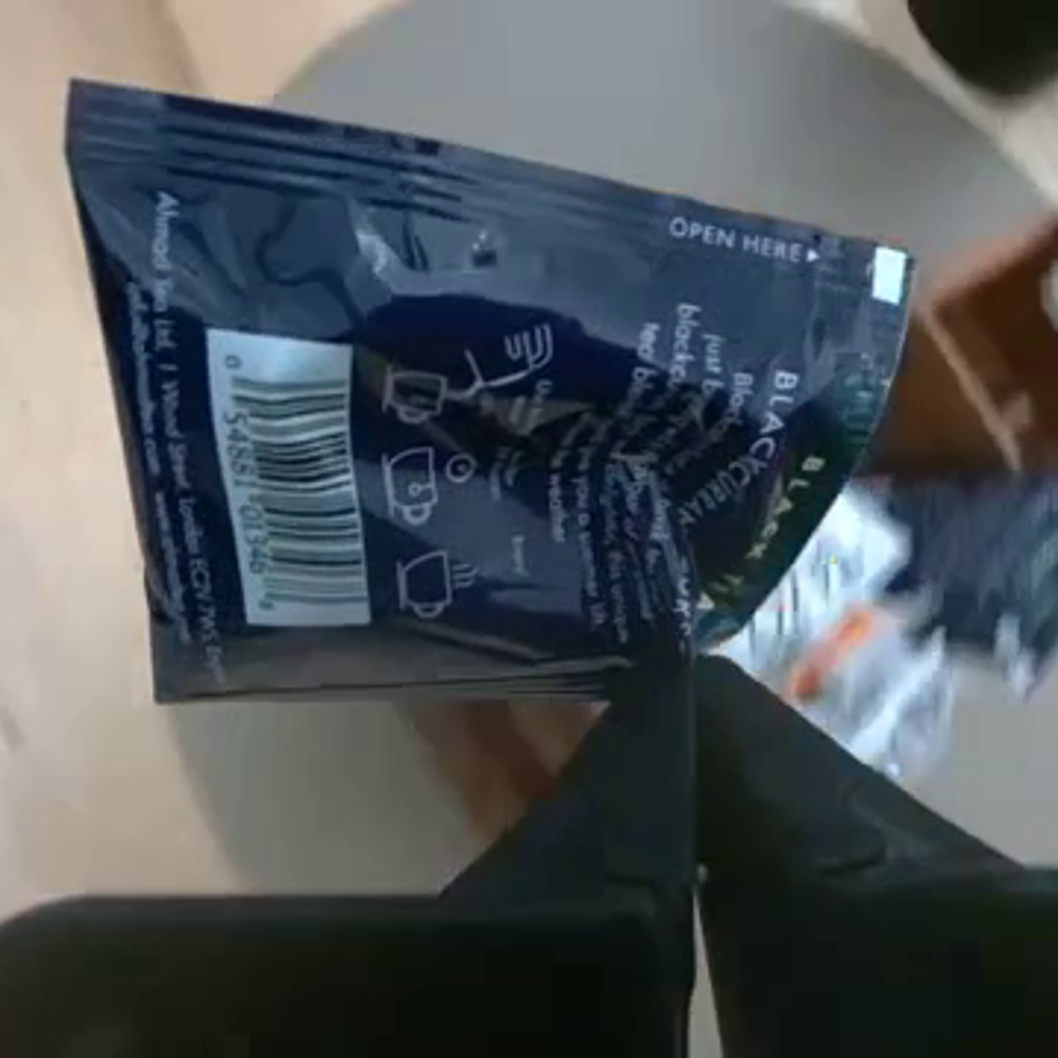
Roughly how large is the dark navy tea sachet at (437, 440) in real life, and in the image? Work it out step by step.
True span ~ 7.1 cm
Edge pixels: (117, 389), (831, 503)
Span in pixels = sqrt((831 - 117)**2 + (503 - 389)**2) = 723 px
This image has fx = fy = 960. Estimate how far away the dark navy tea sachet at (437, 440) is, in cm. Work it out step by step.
Distance = focal length * true span / span in pixels = 960 * 7.1 / 723 = 9.4 cm
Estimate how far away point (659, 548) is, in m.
0.102
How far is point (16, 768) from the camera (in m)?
0.177
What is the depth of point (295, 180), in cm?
8.4
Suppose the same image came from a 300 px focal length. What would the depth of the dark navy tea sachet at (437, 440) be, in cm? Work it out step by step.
Distance = focal length * true span / span in pixels = 300 * 7.1 / 723 = 2.9 cm
